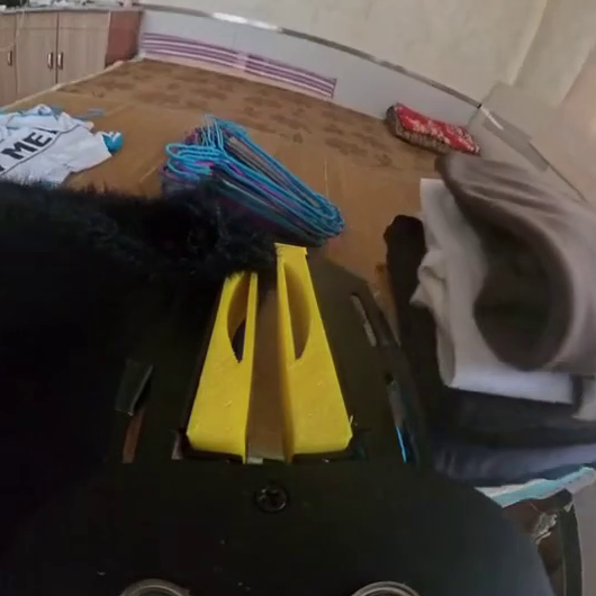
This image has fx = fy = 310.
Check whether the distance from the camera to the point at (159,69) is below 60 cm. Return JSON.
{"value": false}

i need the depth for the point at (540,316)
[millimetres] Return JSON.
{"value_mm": 194}

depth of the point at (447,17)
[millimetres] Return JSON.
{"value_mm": 1525}

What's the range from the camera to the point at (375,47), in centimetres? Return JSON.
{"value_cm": 176.0}

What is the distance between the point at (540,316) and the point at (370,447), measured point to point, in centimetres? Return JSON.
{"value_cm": 20.8}

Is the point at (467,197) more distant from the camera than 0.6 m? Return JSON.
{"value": false}

